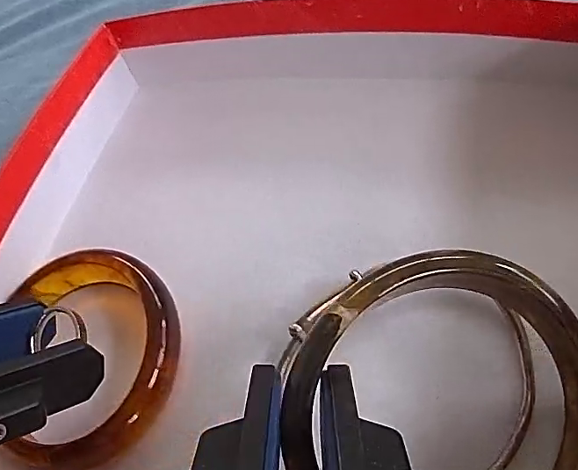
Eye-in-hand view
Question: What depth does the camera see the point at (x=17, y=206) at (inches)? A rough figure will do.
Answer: It's 7 in away.

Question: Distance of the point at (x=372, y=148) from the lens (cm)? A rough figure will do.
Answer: The depth is 19 cm.

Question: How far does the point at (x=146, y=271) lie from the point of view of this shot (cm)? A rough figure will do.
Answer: About 17 cm from the camera.

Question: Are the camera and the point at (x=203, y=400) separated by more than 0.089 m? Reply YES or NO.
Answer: YES

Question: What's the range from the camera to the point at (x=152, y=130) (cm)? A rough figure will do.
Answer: It's roughly 23 cm from the lens.

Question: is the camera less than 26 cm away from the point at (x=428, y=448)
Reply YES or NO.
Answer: YES

